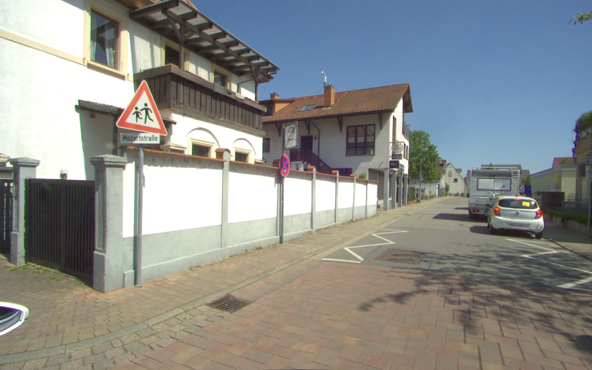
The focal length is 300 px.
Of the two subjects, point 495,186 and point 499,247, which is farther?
point 495,186

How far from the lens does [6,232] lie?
6.51m

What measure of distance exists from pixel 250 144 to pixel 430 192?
210 ft

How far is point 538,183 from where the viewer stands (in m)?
49.3

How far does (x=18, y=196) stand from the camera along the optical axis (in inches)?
255

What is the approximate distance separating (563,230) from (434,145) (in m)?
39.3

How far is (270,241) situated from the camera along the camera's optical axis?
799cm

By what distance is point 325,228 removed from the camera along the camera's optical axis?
11345 millimetres

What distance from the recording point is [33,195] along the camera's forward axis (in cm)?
566

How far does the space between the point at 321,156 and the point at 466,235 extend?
14314 millimetres

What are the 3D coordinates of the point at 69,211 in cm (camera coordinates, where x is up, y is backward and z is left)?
(-33, -505, 378)

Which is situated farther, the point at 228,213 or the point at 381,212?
the point at 381,212

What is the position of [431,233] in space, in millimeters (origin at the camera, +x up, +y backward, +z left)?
(-1593, -11690, -5217)

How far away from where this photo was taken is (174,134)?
28.0 ft

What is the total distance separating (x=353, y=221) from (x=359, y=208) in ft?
4.66

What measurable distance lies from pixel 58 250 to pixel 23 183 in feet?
5.10

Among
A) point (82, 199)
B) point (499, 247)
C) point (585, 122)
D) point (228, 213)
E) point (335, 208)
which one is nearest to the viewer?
point (82, 199)

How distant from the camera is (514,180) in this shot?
15.4m

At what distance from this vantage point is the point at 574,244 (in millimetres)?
9879

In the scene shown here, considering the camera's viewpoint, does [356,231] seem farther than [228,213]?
Yes

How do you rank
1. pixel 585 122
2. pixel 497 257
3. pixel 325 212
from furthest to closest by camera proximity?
pixel 585 122, pixel 325 212, pixel 497 257

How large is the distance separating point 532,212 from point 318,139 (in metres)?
15.8

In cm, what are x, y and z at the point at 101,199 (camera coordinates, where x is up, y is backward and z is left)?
(-12, -433, 279)
